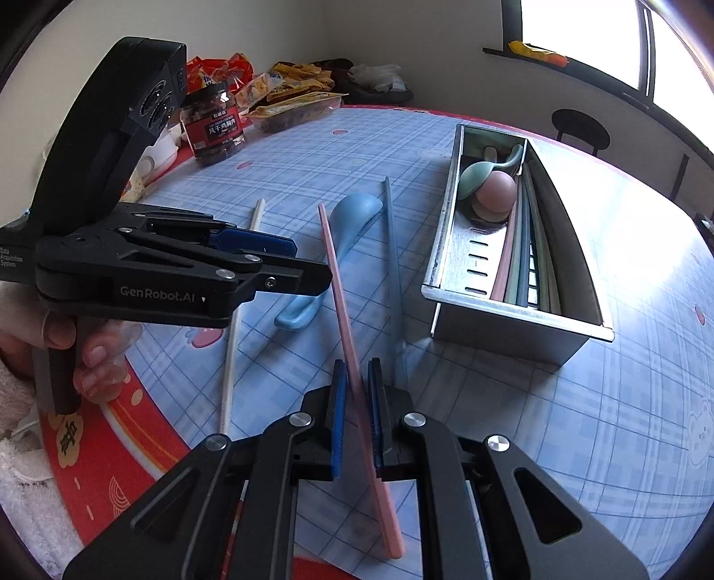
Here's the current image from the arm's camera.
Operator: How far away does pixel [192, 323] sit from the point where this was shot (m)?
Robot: Around 0.083 m.
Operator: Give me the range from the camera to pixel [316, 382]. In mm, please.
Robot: Roughly 133 mm from the viewpoint.
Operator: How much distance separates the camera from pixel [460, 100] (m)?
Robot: The camera is 0.910 m from pixel [460, 100].
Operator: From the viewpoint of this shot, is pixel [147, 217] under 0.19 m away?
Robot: Yes
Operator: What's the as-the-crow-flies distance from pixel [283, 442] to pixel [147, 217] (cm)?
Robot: 12.0 cm or so.
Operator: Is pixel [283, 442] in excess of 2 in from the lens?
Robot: Yes
